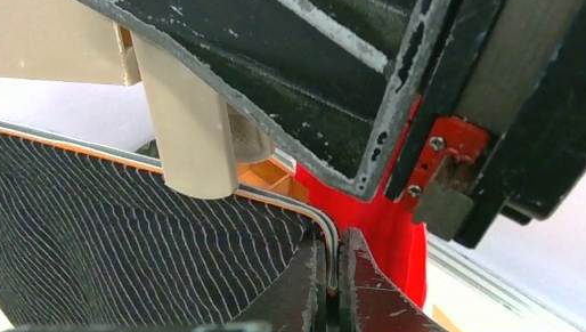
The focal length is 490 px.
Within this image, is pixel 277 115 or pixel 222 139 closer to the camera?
pixel 277 115

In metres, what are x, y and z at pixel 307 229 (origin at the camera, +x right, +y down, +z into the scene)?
(0.004, 0.019, 0.143)

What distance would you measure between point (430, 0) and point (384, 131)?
19mm

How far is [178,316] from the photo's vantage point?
206 millimetres

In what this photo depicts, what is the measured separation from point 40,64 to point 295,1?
84mm

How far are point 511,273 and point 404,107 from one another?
686 millimetres

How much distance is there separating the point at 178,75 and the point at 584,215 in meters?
0.58

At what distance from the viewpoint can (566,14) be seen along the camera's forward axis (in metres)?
0.05

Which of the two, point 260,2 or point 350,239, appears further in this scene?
point 350,239

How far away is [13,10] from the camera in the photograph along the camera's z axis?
4.86 inches

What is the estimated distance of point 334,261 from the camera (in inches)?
4.71

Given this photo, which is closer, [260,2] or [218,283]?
[260,2]

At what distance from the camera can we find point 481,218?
0.06 meters

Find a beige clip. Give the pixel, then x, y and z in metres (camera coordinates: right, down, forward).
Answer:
(187, 137), at (-0.023, -0.006, 0.110)

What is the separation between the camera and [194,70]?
8.4 centimetres

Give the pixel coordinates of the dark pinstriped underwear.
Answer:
(62,212)

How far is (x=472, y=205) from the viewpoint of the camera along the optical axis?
6.4cm

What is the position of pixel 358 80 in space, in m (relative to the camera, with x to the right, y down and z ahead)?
(0.009, -0.012, 0.070)

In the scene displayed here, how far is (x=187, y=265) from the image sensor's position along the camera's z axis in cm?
18.3
